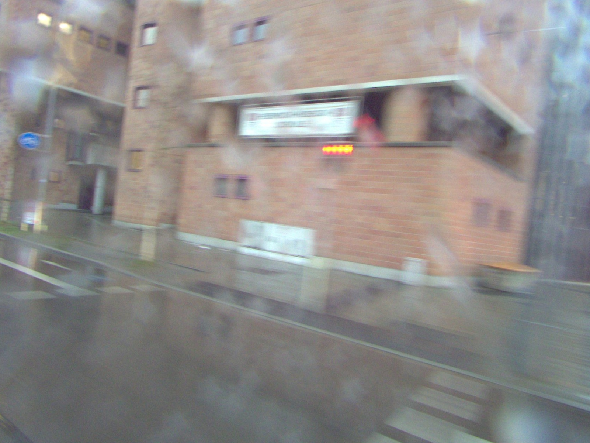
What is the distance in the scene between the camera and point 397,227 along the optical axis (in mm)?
12231

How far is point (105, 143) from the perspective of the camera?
30987 millimetres

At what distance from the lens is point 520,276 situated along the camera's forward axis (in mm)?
12440

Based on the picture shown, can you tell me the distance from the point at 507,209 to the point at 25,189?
33.0 metres

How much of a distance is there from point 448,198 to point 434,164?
1.14 m

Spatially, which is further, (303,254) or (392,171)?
(303,254)

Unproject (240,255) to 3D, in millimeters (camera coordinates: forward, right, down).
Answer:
(15258, -2294, 1376)

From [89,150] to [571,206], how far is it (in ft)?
95.5

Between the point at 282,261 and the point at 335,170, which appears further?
the point at 282,261

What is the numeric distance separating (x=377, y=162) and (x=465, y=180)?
302 centimetres

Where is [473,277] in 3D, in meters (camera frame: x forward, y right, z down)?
(13.25, 6.56, 1.96)

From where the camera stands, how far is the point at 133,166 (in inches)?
908

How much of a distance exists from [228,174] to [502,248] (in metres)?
12.0

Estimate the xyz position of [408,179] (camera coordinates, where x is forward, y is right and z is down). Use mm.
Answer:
(12137, 3782, -1340)

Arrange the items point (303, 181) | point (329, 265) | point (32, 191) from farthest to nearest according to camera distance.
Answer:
1. point (32, 191)
2. point (303, 181)
3. point (329, 265)

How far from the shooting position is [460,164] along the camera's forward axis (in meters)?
11.9

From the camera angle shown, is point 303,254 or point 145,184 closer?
point 303,254

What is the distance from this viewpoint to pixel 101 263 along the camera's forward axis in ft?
31.4

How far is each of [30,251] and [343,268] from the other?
1201 centimetres

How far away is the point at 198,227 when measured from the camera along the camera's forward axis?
1711 cm

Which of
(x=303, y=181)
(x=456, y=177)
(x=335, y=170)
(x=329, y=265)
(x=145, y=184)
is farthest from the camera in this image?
(x=145, y=184)

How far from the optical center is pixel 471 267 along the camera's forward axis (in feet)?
42.8

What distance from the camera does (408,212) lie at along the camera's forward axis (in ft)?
39.5
